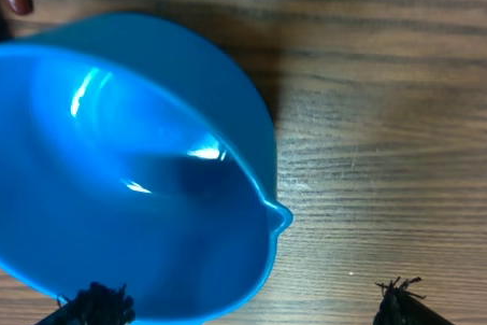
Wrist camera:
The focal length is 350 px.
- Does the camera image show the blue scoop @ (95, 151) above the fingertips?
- Yes.
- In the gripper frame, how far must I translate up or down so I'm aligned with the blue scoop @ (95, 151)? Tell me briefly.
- Target offset 2.8 cm up.
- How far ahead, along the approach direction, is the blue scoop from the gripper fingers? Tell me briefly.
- Approximately 4.4 cm.
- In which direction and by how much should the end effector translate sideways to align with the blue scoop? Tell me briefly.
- Estimate: 5.6 cm left.
